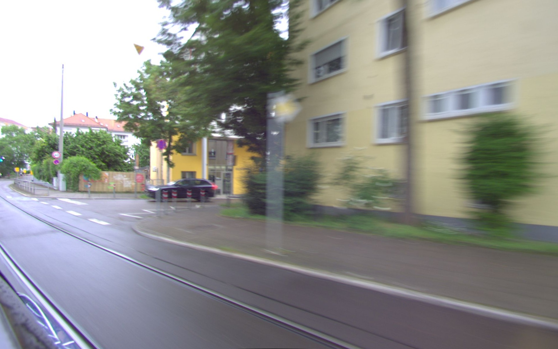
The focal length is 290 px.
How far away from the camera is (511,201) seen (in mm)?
5635

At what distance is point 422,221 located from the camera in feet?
22.9

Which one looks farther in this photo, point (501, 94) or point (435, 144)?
point (435, 144)

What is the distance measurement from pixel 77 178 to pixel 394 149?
23.6 m

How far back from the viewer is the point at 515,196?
5.45m

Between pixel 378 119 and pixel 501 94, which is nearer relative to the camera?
pixel 501 94

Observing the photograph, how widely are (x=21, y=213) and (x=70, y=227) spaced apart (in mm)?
6273

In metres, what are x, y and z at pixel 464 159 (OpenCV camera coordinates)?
(4.15, -0.30, 6.34)

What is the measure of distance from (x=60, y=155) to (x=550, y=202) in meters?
31.3

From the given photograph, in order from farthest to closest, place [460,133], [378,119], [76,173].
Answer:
[76,173] → [378,119] → [460,133]

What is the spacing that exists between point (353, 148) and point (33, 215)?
1333cm

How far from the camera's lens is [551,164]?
6200 mm

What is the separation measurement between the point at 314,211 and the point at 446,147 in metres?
4.05

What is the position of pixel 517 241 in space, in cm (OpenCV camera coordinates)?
(465, 126, 555)

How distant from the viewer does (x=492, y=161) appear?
5.66 m

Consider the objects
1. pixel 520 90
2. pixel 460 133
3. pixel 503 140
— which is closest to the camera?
pixel 503 140

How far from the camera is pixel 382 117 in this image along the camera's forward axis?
10059mm

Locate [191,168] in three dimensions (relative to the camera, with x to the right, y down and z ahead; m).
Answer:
(-8.47, -0.54, 29.54)

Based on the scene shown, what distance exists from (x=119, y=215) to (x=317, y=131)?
9.52m

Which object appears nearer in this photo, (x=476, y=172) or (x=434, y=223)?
(x=476, y=172)

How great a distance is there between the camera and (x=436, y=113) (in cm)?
840

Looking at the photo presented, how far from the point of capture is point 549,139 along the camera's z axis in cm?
613

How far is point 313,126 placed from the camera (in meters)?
13.4
